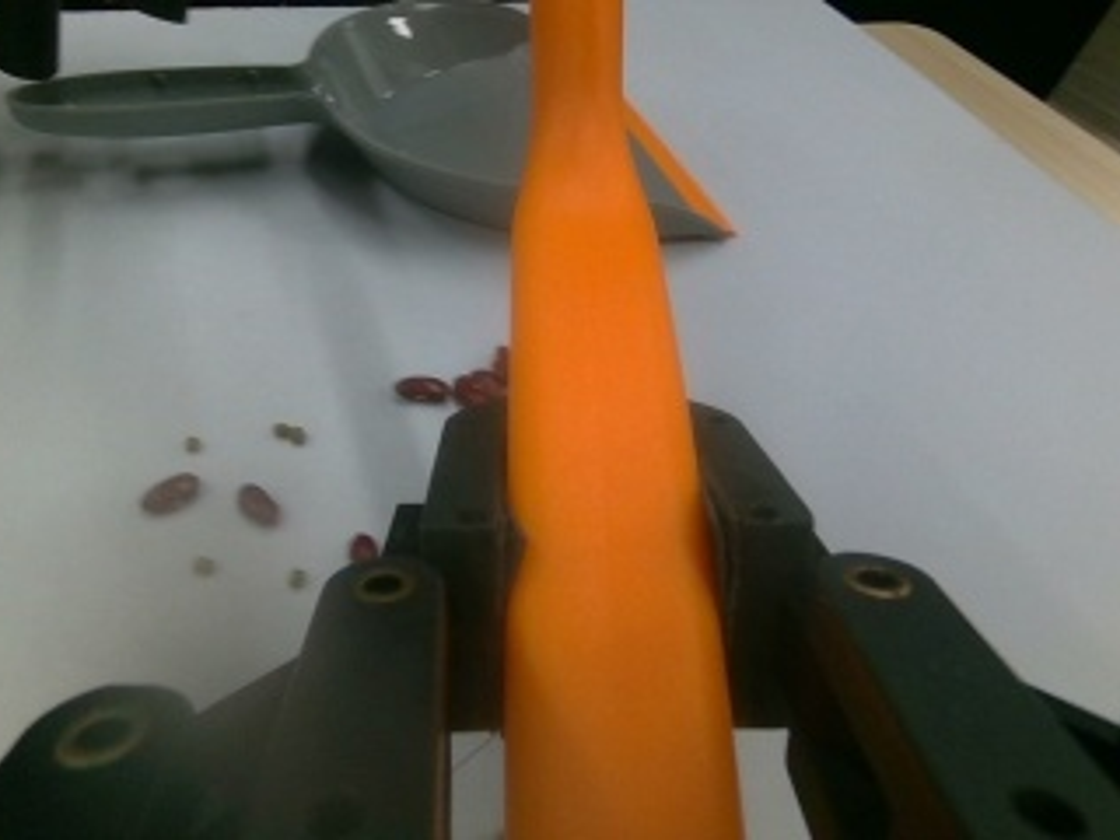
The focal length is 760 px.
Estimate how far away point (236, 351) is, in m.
0.24
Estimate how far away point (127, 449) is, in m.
0.21
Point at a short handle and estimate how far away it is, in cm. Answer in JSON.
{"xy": [190, 99], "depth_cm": 27.5}
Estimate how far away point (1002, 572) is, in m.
0.20
